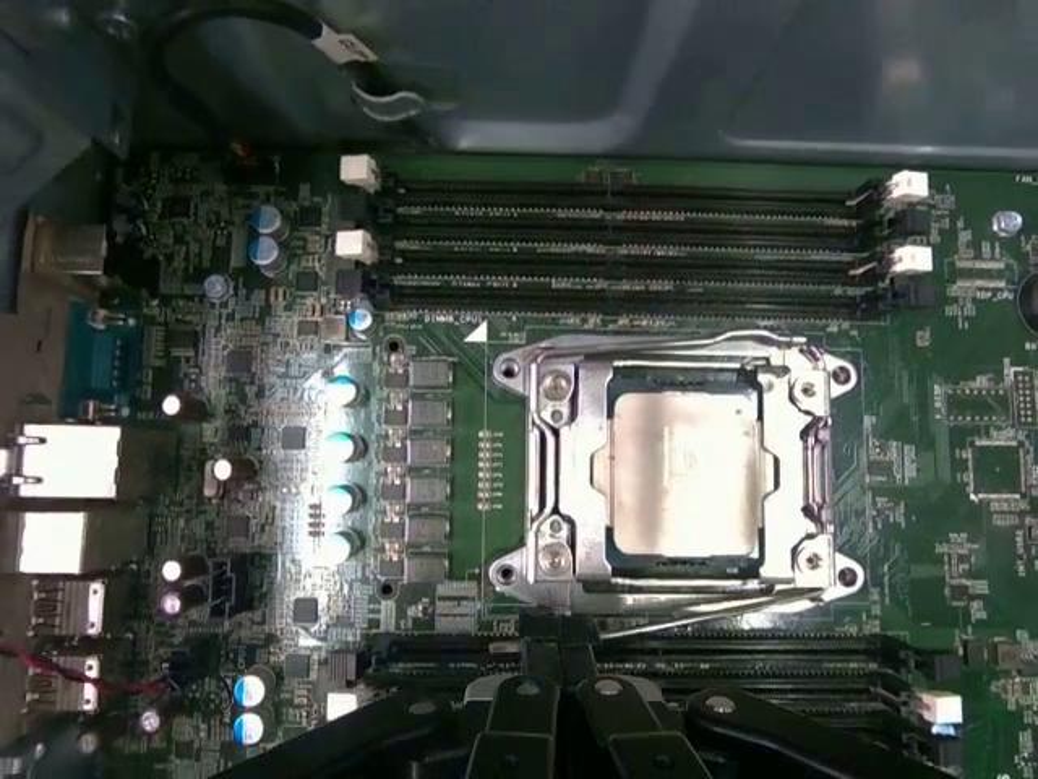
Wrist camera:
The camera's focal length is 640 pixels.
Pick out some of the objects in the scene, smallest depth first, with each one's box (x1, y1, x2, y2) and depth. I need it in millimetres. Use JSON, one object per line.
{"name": "red wire", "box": [0, 641, 169, 695], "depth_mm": 156}
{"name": "black memory slot", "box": [370, 633, 503, 662], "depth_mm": 169}
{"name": "silver CPU processor", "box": [490, 331, 864, 615], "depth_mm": 172}
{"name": "black memory slot", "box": [595, 643, 882, 678], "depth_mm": 174}
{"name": "black memory slot", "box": [600, 631, 882, 659], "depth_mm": 174}
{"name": "green motherboard", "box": [105, 153, 1038, 779], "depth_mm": 178}
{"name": "black memory slot", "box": [392, 206, 858, 239], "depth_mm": 183}
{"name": "black memory slot", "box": [383, 180, 853, 216], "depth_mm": 183}
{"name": "black memory slot", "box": [376, 193, 863, 227], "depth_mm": 183}
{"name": "black memory slot", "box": [373, 282, 869, 320], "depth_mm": 184}
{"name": "black memory slot", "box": [383, 274, 861, 305], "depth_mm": 184}
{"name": "black memory slot", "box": [386, 235, 868, 268], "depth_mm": 185}
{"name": "black memory slot", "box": [384, 252, 855, 286], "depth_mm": 185}
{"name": "black memory slot", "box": [392, 222, 860, 253], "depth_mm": 185}

